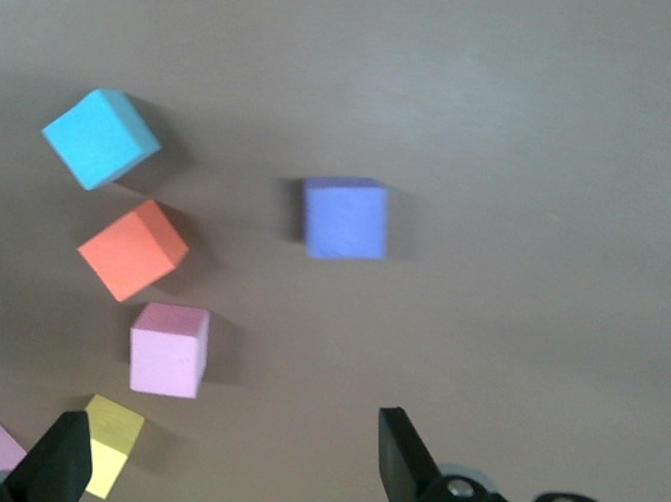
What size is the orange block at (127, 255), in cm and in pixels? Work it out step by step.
Physical span ≈ 7.6 cm
Endpoints: (99, 276), (171, 226)
Apparent span = √((171 - 99)² + (276 - 226)²) = 88 px
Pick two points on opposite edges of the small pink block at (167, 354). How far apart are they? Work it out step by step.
Physical span ≈ 8.2 cm
Endpoints: (164, 394), (172, 306)
Apparent span = √((172 - 164)² + (394 - 306)²) = 88 px
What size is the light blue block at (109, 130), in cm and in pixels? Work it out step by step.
Physical span ≈ 7.3 cm
Endpoints: (64, 162), (136, 112)
Apparent span = √((136 - 64)² + (162 - 112)²) = 88 px
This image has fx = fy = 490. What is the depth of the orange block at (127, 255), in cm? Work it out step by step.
Depth = focal length · physical span / apparent span = 490 · 7.6 / 88 = 42.3 cm
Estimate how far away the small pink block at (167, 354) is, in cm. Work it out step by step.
Depth = focal length · physical span / apparent span = 490 · 8.2 / 88 = 45.7 cm
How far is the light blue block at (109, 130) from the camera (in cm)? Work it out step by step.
Depth = focal length · physical span / apparent span = 490 · 7.3 / 88 = 40.6 cm
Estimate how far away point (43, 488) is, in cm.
11.8
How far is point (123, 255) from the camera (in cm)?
41.5
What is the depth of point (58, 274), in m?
0.49
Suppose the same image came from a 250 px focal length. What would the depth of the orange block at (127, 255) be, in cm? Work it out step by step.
Depth = focal length · physical span / apparent span = 250 · 7.6 / 88 = 21.6 cm
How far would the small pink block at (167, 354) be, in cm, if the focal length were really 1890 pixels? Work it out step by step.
Depth = focal length · physical span / apparent span = 1890 · 8.2 / 88 = 176.1 cm
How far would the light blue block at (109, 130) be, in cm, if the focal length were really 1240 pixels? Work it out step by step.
Depth = focal length · physical span / apparent span = 1240 · 7.3 / 88 = 102.9 cm
